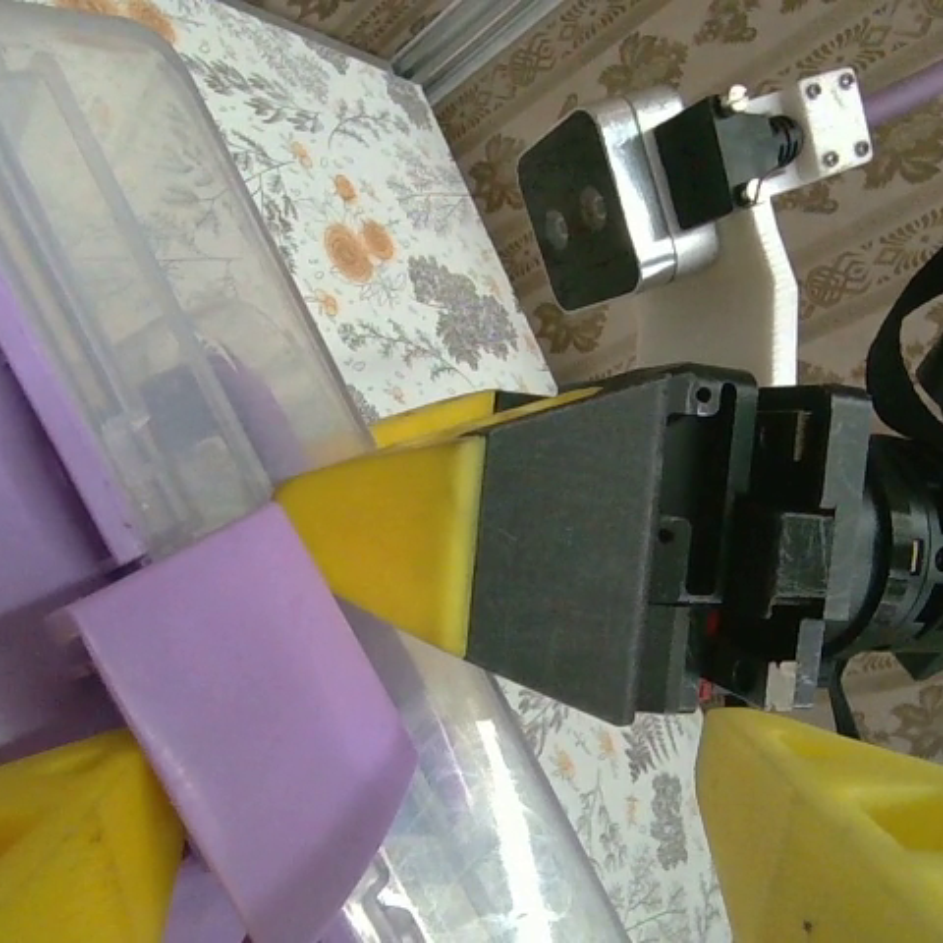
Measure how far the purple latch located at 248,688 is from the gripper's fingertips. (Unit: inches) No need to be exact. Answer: It's 1 inch.
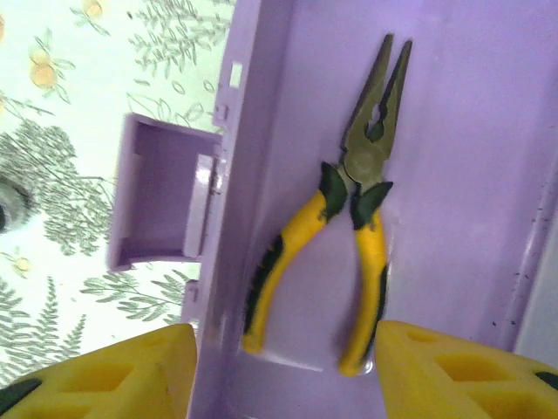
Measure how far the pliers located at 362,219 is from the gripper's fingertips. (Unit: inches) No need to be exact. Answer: It's 3 inches.
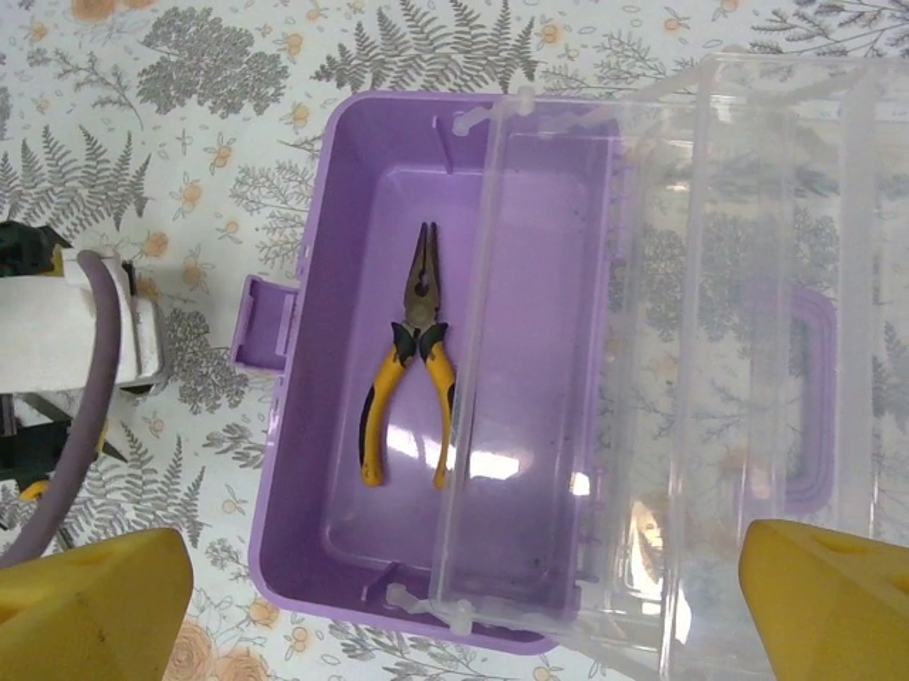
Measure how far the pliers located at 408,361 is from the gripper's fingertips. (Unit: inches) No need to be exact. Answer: It's 9 inches.
